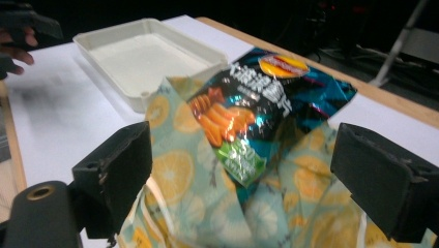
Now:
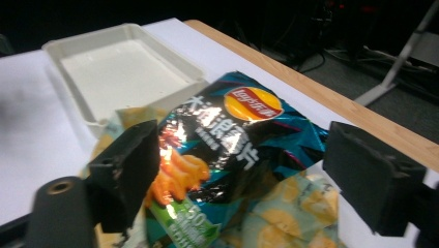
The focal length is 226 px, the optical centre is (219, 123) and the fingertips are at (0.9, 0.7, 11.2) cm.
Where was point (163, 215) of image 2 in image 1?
[218, 153]
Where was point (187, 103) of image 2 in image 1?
[227, 69]
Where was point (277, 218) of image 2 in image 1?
[308, 162]
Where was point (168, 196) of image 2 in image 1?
[220, 140]
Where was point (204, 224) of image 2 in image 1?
[254, 158]
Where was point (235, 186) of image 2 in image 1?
[276, 129]
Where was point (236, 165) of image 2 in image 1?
[276, 111]
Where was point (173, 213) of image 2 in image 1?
[227, 151]
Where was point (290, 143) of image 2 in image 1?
[317, 96]
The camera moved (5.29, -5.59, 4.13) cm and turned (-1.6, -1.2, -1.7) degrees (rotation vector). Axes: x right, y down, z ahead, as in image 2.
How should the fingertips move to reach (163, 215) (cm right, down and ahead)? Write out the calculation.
Match in image 1: (218, 153)
Lens distortion: small
With the camera's turn undone = (218, 153) rotated by (1.6, 1.2, 1.7) degrees = (222, 147)
Disparity in y = 147 - 215 = -68 px
Pixels from centre = 147 - 123 = 24 px
Depth = (focal length * move down - pixels from centre * move ahead) / disparity = (226 * (-5.59) - 24 * 4.13) / (-68) = (-1263.34 - 99.12) / (-68) = -1362.46 / (-68) = 20.0 cm
Right of the camera = (x - centre x) * depth / focal length = (163 - 219) * 20.0 / 226 = -5.0 cm
Down from the camera = (y - centre y) * depth / focal length = (215 - 123) * 20.0 / 226 = 8.1 cm
Offset = (right, down, depth) - fingertips = (-5.0, 8.1, 20.0) - (0.9, 0.7, 11.2) = (-5.9, 7.4, 8.8) cm
If I closed now, would that point be between the fingertips? no
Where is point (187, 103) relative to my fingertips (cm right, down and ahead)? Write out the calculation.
Match in image 1: (227, 69)
Lens distortion: small
With the camera's turn undone = (227, 69) rotated by (1.6, 1.2, 1.7) degrees = (234, 63)
Disparity in x = 234 - 187 = 47 px
Pixels from centre = 234 - 219 = 15 px
Depth = (focal length * move right - pixels from centre * move ahead) / disparity = (226 * 5.29 - 15 * 4.13) / 47 = (1195.54 - 61.95) / 47 = 1133.59 / 47 = 24.1 cm
Right of the camera = (x - centre x) * depth / focal length = (187 - 219) * 24.1 / 226 = -3.4 cm
Down from the camera = (y - centre y) * depth / focal length = (103 - 123) * 24.1 / 226 = -2.1 cm
Offset = (right, down, depth) - fingertips = (-3.4, -2.1, 24.1) - (0.9, 0.7, 11.2) = (-4.3, -2.8, 12.9) cm
If I closed now, would that point be between the fingertips? no
